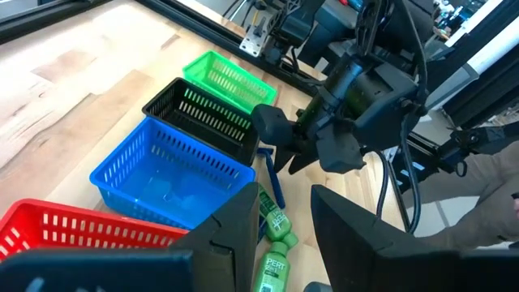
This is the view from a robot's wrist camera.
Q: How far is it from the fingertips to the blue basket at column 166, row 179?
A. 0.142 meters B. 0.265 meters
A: B
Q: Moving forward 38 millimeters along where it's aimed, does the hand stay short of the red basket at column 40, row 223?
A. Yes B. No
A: A
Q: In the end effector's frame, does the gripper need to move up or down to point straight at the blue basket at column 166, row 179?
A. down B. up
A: A
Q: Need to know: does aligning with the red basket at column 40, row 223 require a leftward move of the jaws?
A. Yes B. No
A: A
